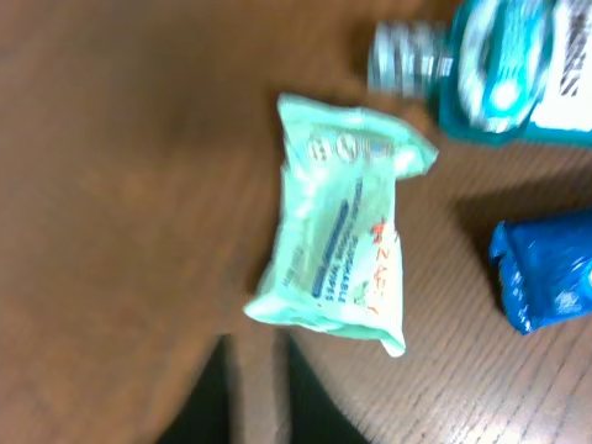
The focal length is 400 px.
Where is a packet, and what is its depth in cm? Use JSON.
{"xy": [328, 291], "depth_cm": 21.8}
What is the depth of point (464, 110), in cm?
19.4
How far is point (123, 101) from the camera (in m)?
0.275
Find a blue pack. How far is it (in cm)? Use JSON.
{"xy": [569, 257], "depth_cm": 18.2}
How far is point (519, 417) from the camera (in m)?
0.217
